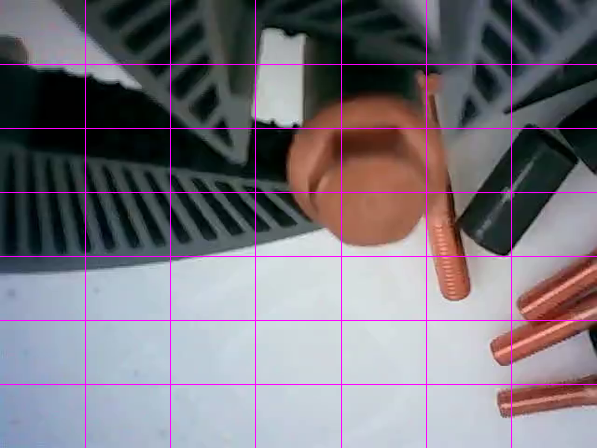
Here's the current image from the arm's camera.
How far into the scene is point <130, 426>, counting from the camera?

23.1cm

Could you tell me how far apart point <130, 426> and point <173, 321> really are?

6.0cm

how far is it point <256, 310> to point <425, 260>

11.8cm

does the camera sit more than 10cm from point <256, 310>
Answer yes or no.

yes

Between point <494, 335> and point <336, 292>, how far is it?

10.1cm

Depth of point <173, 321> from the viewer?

25.8cm

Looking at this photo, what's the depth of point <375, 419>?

23.7cm

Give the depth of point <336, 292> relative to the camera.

27.1cm

